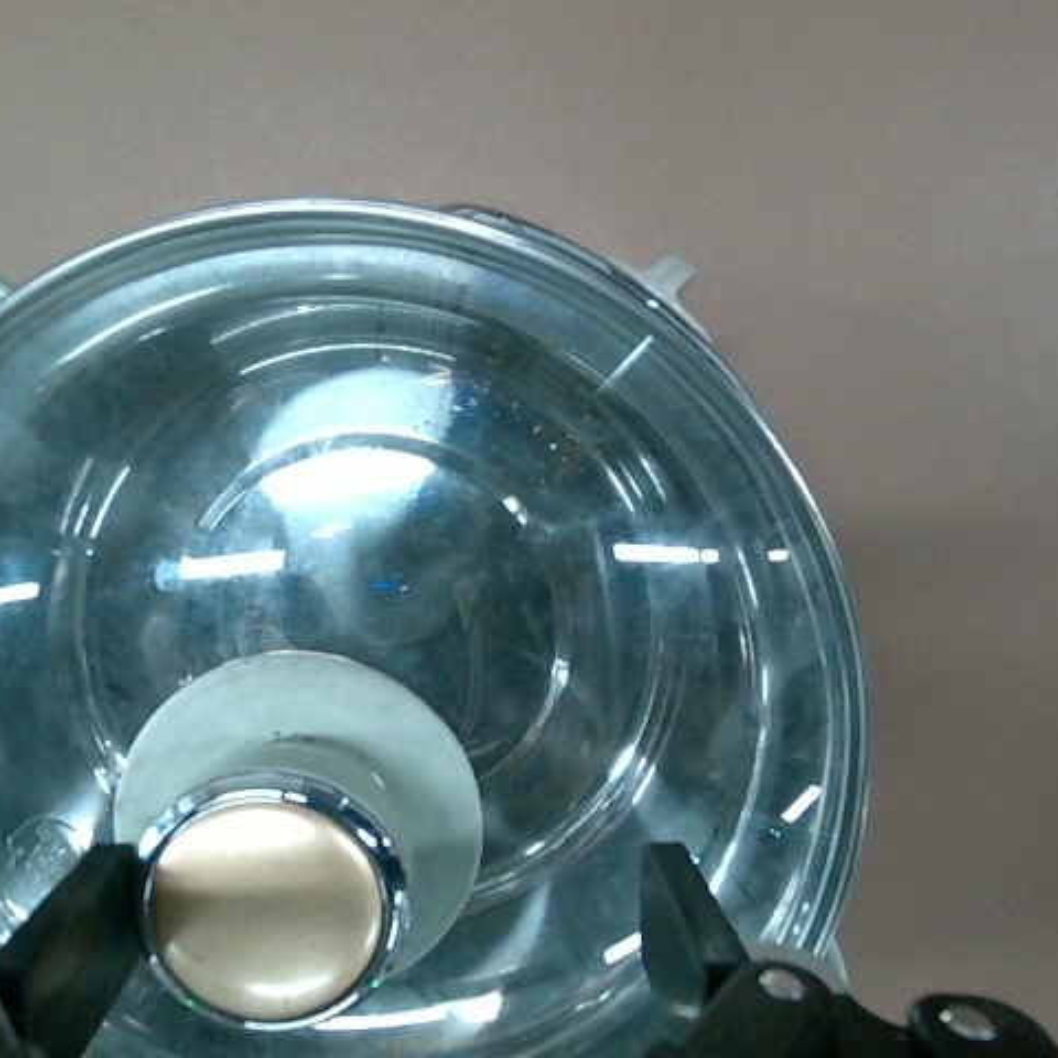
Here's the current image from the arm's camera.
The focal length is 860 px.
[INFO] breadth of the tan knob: 1.5 inches
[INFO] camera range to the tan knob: 5.3 inches
